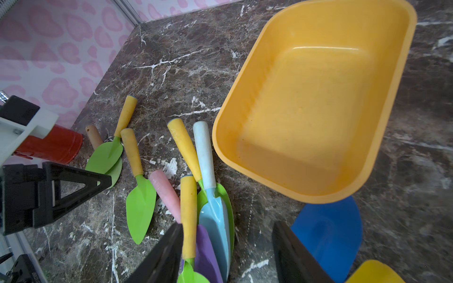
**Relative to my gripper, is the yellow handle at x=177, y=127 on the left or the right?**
left

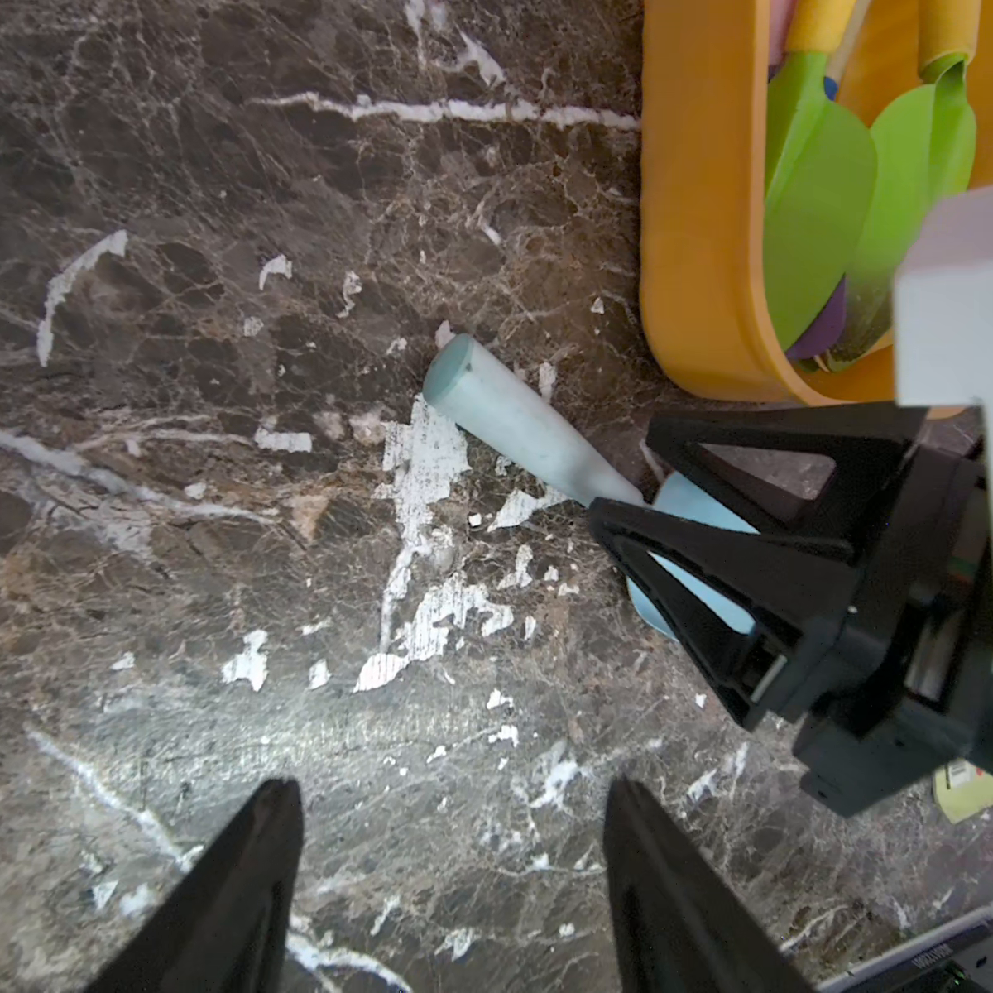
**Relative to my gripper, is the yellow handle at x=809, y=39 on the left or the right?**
right

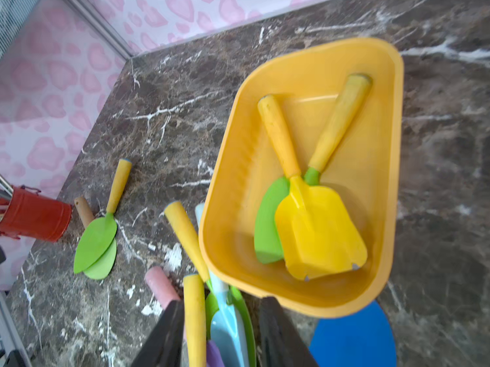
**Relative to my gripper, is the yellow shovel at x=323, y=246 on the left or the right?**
right

